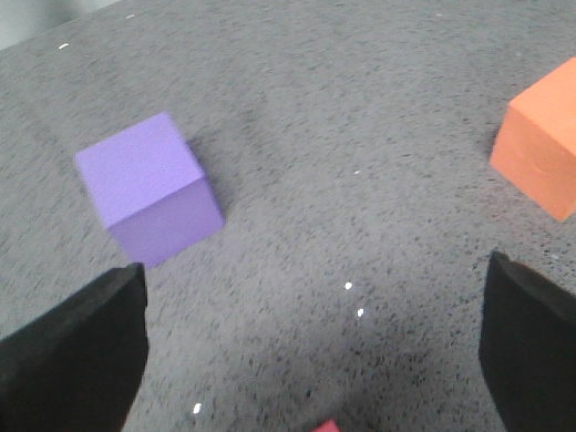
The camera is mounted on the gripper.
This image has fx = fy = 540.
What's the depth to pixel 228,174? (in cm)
The camera is 39.0 cm from pixel 228,174.
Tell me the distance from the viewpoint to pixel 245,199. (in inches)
14.9 in, roughly.
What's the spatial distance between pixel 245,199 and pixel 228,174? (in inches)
It comes to 1.0 in.
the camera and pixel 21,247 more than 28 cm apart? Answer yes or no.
Yes.
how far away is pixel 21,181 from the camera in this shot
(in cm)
Its depth is about 41.2 cm.
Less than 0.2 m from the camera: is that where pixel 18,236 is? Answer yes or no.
No.
